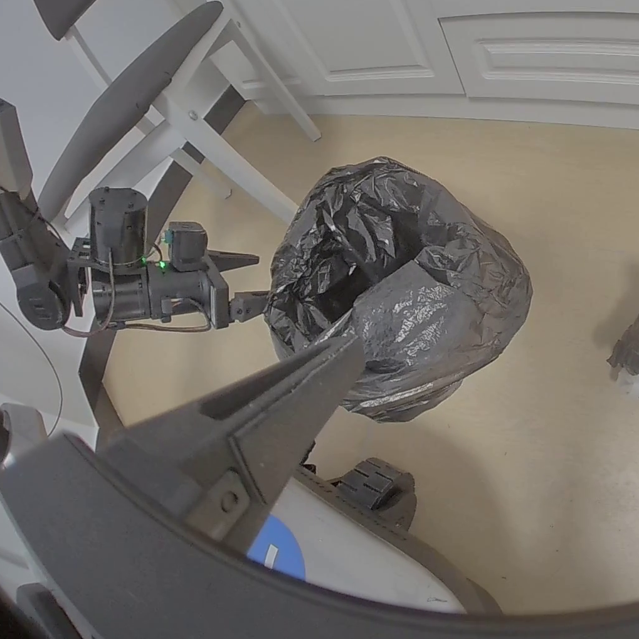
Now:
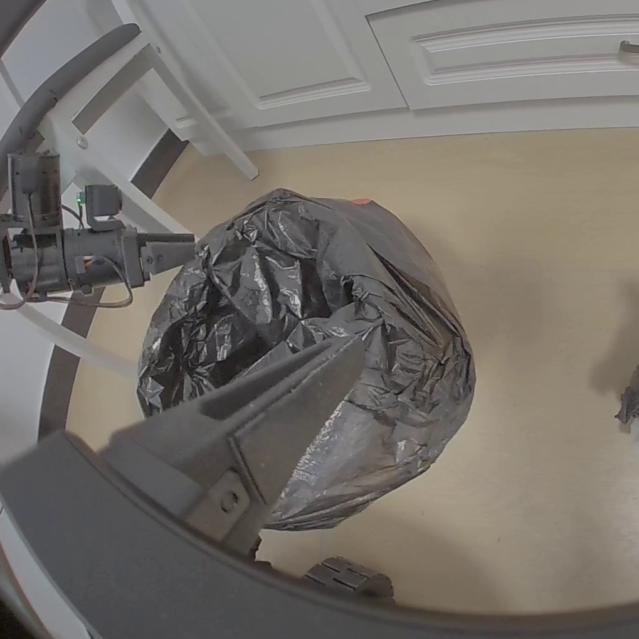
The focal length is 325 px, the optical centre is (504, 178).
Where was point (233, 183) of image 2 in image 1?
[297, 142]
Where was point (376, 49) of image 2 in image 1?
[444, 44]
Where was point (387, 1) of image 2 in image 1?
[459, 9]
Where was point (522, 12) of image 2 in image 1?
[573, 31]
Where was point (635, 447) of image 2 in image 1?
[619, 391]
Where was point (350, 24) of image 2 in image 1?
[423, 23]
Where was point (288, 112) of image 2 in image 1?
[355, 86]
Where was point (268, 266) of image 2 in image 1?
[367, 220]
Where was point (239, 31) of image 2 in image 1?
[319, 15]
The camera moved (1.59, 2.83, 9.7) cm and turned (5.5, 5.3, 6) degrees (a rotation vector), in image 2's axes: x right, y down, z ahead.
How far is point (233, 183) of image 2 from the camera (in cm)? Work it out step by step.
Match in image 1: (297, 142)
Lens distortion: too large to triangulate
Depth by eye ≈ 66.2 cm
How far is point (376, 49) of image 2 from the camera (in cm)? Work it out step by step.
Match in image 1: (444, 44)
Lens distortion: too large to triangulate
Depth by eye ≈ 45.6 cm
